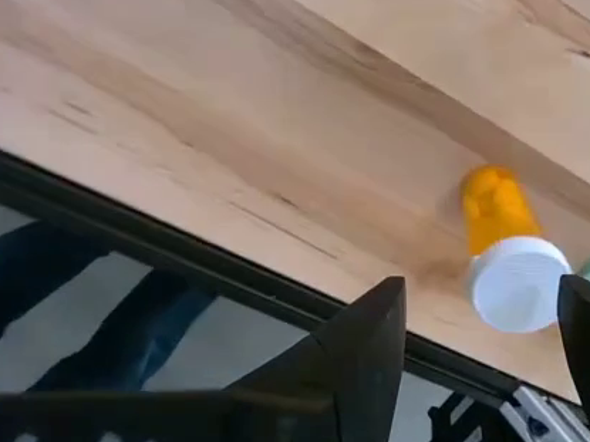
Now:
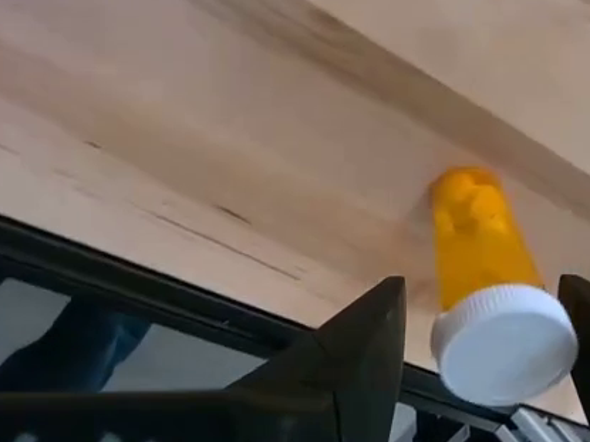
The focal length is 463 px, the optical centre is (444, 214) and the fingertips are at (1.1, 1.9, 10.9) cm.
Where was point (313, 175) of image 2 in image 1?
[355, 171]
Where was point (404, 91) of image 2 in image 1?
[431, 108]
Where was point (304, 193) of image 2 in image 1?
[347, 186]
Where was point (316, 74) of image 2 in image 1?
[359, 92]
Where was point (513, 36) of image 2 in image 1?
[509, 63]
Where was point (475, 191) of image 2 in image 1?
[498, 183]
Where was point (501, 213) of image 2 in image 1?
[517, 201]
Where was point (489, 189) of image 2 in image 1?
[509, 182]
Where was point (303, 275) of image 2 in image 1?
[342, 255]
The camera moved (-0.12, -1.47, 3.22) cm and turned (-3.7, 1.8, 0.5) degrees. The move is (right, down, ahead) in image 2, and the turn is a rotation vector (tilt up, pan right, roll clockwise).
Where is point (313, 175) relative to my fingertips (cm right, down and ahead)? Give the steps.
Same point in image 1: (355, 171)
Lens distortion: small
Corrected for the turn = (355, 171) rotated by (3.7, -1.8, -0.5) degrees = (339, 141)
Parallax in y = 141 - 175 = -34 px
Pixels from centre = 141 - 214 = -73 px
Depth = (focal length * move down - pixels from centre * move ahead) / parallax = (463 * (-1.47) - (-73) * 3.22) / (-34) = (-680.61 - (-235.06)) / (-34) = -445.55 / (-34) = 13.1 cm
Right of the camera = (x - centre x) * depth / focal length = (313 - 444) * 13.1 / 463 = -3.7 cm
Down from the camera = (y - centre y) * depth / focal length = (175 - 214) * 13.1 / 463 = -1.1 cm
Offset = (right, down, depth) - fingertips = (-3.7, -1.1, 13.1) - (1.1, 1.9, 10.9) = (-4.8, -3.0, 2.2) cm
If I closed now, would that point be between the fingertips? no
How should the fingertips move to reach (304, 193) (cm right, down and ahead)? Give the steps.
Same point in image 1: (347, 186)
Lens distortion: small
Corrected for the turn = (347, 186) rotated by (3.7, -1.8, -0.5) degrees = (331, 156)
Parallax in y = 156 - 193 = -37 px
Pixels from centre = 156 - 214 = -58 px
Depth = (focal length * move down - pixels from centre * move ahead) / parallax = (463 * (-1.47) - (-58) * 3.22) / (-37) = (-680.61 - (-186.76)) / (-37) = -493.85 / (-37) = 13.3 cm
Right of the camera = (x - centre x) * depth / focal length = (304 - 444) * 13.3 / 463 = -4.0 cm
Down from the camera = (y - centre y) * depth / focal length = (193 - 214) * 13.3 / 463 = -0.6 cm
Offset = (right, down, depth) - fingertips = (-4.0, -0.6, 13.3) - (1.1, 1.9, 10.9) = (-5.1, -2.5, 2.4) cm
If I closed now, would that point be between the fingertips? no
